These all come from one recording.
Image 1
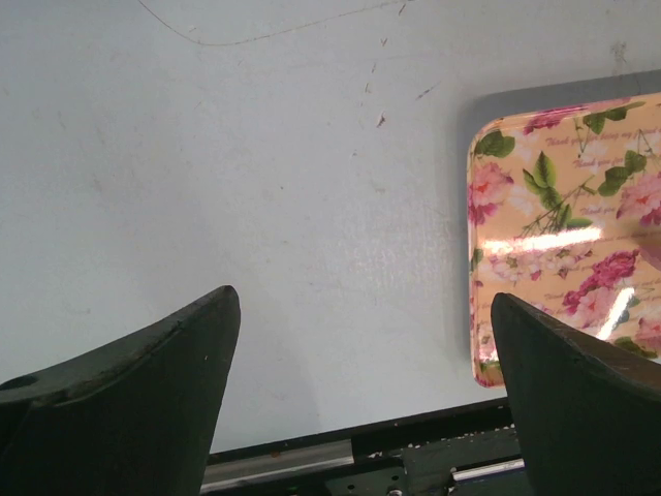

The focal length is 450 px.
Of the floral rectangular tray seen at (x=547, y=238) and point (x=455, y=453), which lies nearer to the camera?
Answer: the floral rectangular tray seen at (x=547, y=238)
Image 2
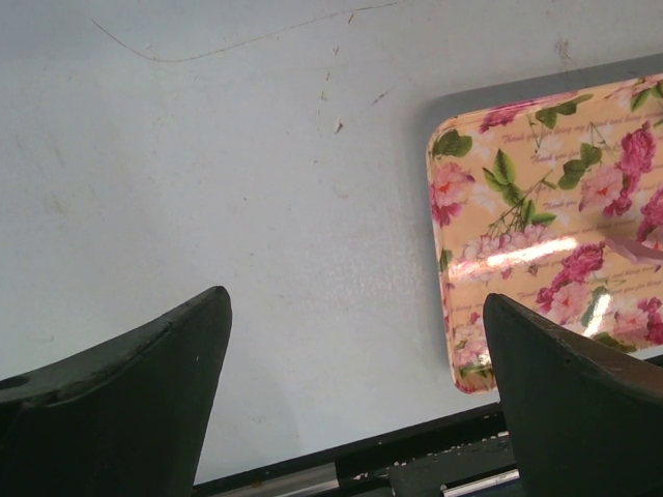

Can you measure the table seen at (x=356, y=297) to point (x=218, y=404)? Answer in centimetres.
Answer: 13.1 centimetres
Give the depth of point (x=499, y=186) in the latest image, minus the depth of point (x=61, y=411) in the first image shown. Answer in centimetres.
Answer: 23.0 centimetres
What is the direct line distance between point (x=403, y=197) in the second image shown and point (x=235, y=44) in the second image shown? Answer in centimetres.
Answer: 13.7 centimetres
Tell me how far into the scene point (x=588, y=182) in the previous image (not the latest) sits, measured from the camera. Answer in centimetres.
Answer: 28.5 centimetres
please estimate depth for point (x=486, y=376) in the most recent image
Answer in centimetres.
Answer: 34.5 centimetres
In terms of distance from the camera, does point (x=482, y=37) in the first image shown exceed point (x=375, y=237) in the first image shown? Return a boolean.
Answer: false
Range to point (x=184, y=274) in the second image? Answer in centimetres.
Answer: 29.9 centimetres
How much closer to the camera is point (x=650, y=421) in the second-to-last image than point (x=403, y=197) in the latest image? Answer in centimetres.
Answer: 23.3 centimetres
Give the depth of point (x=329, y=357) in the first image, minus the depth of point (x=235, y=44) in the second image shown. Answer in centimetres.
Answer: 8.5 centimetres
